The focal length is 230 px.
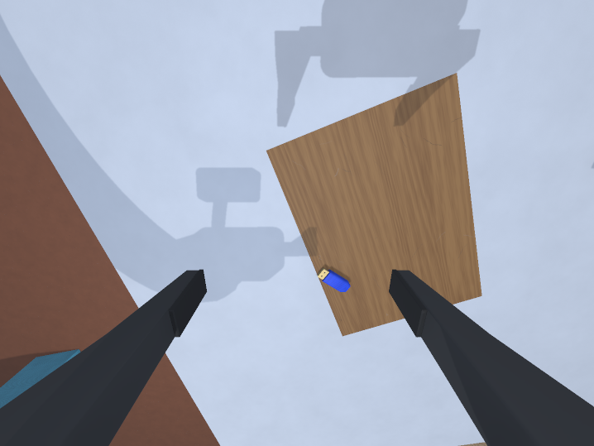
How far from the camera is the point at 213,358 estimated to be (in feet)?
1.180

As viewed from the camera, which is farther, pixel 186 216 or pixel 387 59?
pixel 186 216

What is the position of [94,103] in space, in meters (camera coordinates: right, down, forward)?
(-0.207, -0.122, 0.231)

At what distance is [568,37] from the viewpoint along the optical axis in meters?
0.215

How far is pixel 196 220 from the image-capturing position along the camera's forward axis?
0.277 meters

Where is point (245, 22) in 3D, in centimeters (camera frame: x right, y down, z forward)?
(-4.8, -18.5, 20.9)

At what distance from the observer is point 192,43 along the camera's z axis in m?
0.214

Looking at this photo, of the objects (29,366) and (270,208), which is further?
(29,366)

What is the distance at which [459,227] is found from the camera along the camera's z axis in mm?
282

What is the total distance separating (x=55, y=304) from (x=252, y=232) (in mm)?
1898

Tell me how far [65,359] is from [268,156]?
84.23 inches

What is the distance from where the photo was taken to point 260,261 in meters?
0.298

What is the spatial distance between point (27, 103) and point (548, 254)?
629 mm

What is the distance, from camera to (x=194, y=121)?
9.35 inches

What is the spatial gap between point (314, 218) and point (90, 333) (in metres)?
1.983

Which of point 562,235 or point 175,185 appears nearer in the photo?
point 175,185

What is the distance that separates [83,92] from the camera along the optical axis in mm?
227
